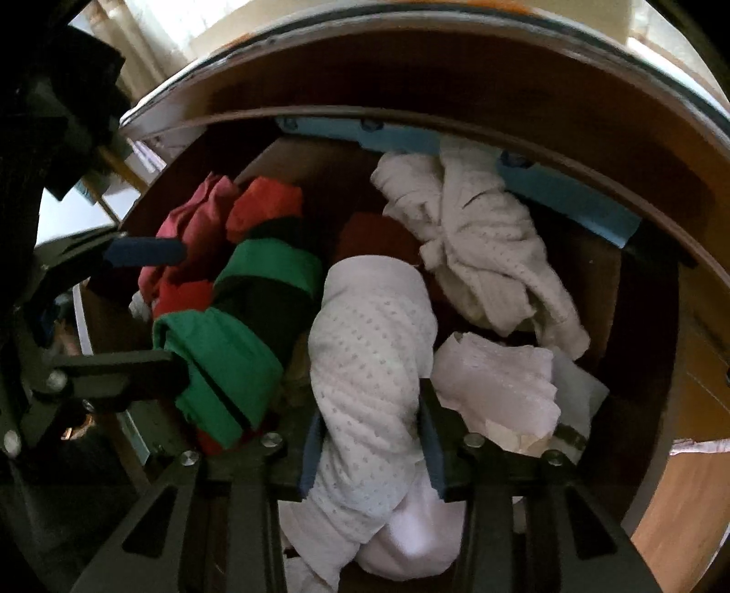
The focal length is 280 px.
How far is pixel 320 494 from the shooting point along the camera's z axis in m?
0.090

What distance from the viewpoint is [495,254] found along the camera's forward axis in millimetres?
123

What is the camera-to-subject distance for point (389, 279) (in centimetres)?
12.6

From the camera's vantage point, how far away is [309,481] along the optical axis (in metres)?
0.070

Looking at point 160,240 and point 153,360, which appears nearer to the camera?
point 153,360

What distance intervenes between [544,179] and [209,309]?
0.730ft

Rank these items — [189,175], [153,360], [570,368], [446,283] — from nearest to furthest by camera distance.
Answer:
[153,360] < [570,368] < [446,283] < [189,175]

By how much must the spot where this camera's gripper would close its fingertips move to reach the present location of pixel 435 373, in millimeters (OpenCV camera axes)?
(32, -8, 4)

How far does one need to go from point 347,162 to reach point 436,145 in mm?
92

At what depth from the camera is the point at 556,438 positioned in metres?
0.104

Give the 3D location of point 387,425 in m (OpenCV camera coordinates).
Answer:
(0.006, 0.038, 0.091)

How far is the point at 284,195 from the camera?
0.204 metres

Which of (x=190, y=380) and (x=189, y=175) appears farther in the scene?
(x=189, y=175)

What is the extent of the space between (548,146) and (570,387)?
11.2 cm

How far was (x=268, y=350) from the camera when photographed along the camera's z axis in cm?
11.5

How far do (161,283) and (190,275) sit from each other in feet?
0.103

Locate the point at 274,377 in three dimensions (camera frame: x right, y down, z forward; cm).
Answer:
(-4.1, 2.8, 11.5)

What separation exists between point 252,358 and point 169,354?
0.127 feet

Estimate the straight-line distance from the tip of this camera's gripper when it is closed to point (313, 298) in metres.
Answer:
0.056

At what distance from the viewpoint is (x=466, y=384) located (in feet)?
0.391

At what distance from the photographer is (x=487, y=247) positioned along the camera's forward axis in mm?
126

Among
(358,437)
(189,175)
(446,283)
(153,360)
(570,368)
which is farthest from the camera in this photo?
(189,175)

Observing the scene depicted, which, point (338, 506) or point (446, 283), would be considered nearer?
point (338, 506)

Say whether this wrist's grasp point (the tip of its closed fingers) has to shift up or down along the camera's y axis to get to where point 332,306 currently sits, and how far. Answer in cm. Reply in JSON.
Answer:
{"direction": "up", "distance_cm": 4.0}

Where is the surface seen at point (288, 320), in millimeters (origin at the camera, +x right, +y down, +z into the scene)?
(-38, 3, 129)

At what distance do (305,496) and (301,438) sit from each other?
20 mm

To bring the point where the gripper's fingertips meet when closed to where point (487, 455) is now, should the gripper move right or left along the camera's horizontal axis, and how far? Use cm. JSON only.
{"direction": "right", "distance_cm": 3.3}
